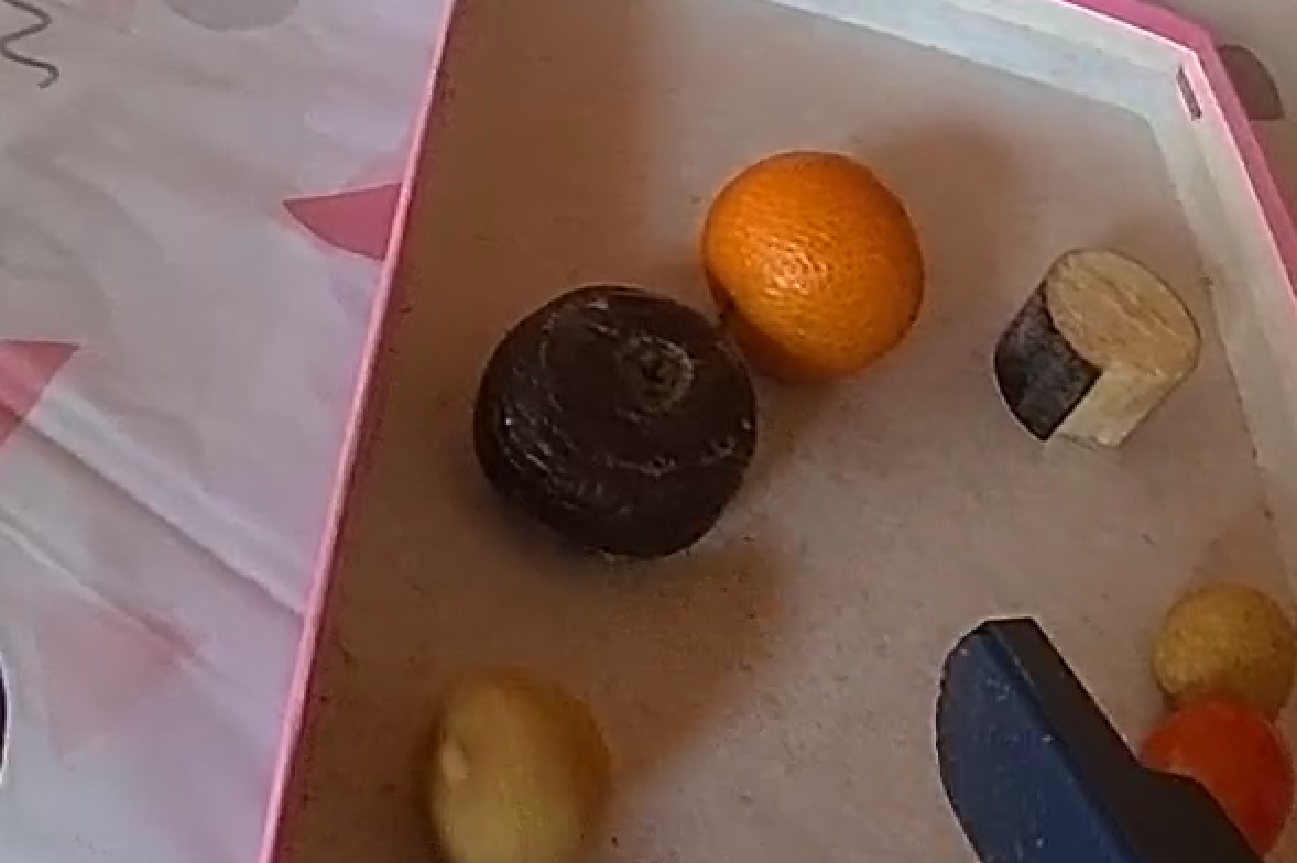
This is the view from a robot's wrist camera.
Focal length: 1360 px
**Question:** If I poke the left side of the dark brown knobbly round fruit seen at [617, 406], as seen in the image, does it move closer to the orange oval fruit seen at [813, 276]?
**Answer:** yes

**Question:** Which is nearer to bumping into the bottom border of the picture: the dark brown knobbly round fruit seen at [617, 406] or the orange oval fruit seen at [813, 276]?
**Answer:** the dark brown knobbly round fruit

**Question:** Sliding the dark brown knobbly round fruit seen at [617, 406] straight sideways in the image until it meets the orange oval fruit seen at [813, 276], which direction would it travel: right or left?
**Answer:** right

